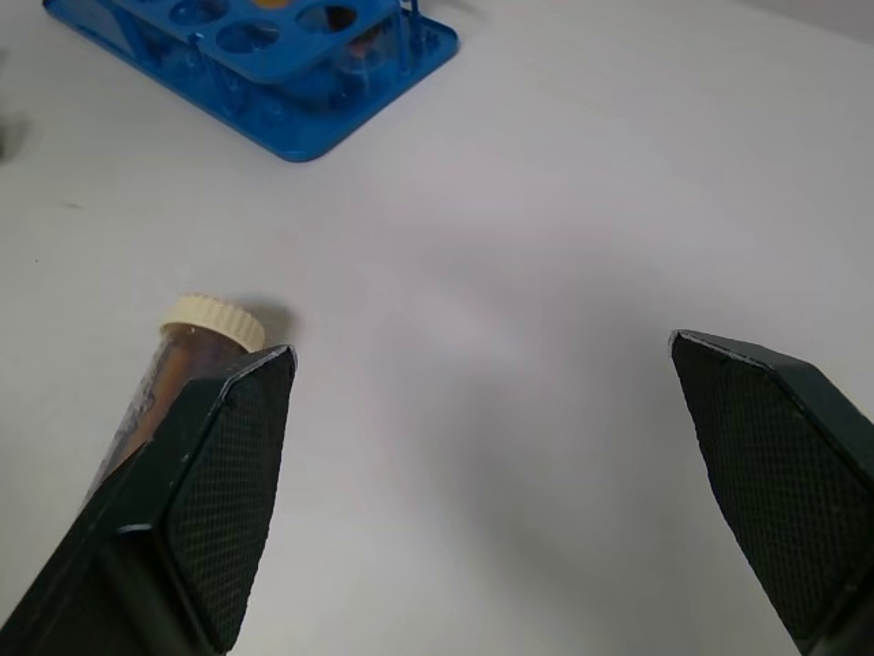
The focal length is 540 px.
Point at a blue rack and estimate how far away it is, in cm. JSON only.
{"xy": [292, 71], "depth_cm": 23.2}
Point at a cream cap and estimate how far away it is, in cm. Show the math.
Location: (223, 317)
Endpoints: (171, 310), (264, 332)
Apparent span = √((264 − 171)² + (332 − 310)²) = 96 px
Actual span ≈ 3.1 cm
Depth = focal length × actual span / apparent span = 540 × 3.1 / 96 = 17.4 cm
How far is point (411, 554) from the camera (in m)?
0.16
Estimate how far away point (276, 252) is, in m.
0.23
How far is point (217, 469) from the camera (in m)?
0.07
